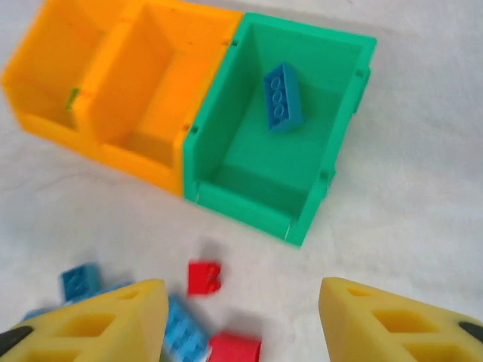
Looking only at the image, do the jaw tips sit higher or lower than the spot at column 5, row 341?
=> higher
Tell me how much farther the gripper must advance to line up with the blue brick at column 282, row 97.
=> approximately 23.2 cm
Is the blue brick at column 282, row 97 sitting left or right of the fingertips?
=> right
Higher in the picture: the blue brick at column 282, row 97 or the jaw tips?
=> the blue brick at column 282, row 97
